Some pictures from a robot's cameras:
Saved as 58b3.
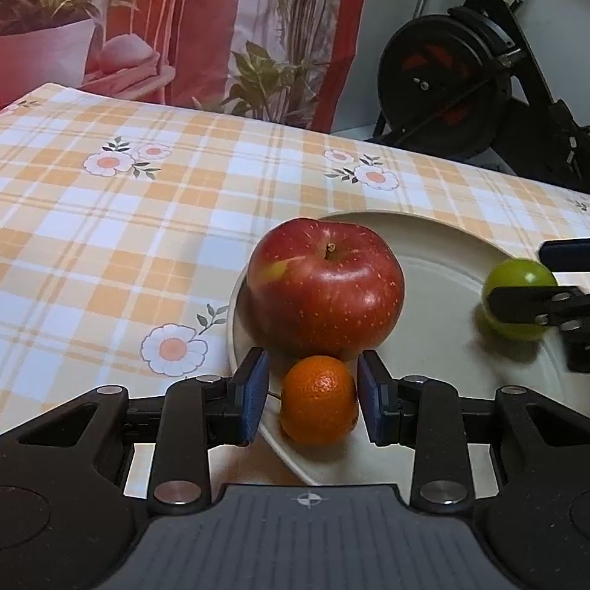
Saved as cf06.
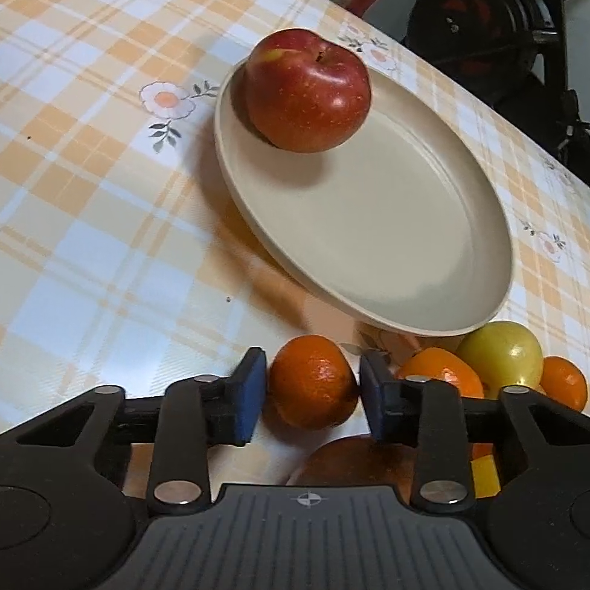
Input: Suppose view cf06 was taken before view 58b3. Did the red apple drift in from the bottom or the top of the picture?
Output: the top
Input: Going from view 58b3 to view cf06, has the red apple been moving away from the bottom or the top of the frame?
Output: the bottom
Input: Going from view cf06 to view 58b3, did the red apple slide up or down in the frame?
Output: down
